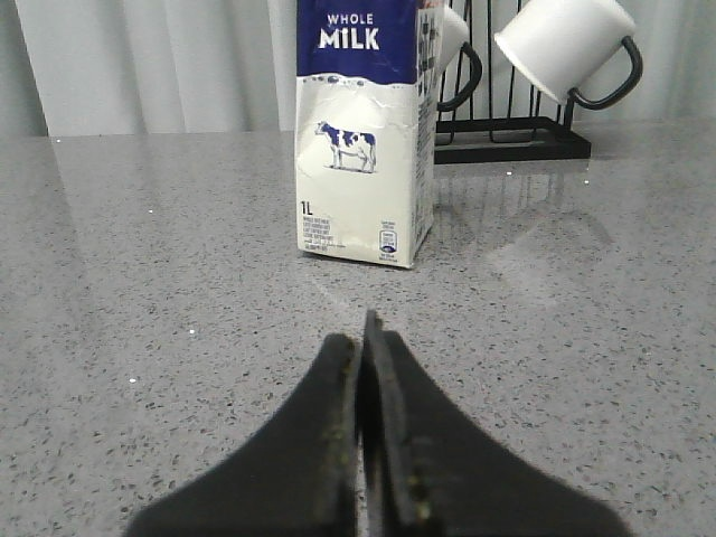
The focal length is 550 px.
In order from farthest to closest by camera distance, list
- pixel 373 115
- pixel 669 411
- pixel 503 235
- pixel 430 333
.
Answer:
pixel 503 235 → pixel 373 115 → pixel 430 333 → pixel 669 411

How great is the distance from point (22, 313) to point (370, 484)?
28.0 centimetres

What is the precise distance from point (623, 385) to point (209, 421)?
173 mm

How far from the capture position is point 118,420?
227 mm

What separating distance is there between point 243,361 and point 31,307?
14.2 cm

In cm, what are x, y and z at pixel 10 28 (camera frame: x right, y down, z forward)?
(-41.0, -25.6, 65.5)

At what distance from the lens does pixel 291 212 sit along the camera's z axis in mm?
438

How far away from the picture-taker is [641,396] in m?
0.23

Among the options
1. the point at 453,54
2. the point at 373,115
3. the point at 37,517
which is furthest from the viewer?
the point at 453,54

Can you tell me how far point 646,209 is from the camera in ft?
1.37

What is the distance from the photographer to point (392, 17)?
278 millimetres

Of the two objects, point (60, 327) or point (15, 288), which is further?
point (15, 288)

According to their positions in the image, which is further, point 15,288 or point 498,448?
point 15,288

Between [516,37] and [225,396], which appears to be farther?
[516,37]

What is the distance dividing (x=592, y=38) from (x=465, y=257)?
0.25 m

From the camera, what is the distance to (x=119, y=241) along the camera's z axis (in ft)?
1.30

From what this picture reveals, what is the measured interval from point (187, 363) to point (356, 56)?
17.7cm

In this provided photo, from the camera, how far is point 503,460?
6.5 cm

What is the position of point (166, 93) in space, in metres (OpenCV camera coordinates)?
(-0.238, -0.189, 0.686)

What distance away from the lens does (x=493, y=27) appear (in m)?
0.61

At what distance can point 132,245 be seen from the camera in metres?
0.39

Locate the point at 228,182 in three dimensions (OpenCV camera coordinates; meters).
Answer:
(-0.121, -0.059, 0.513)

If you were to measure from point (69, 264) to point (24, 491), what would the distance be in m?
0.20
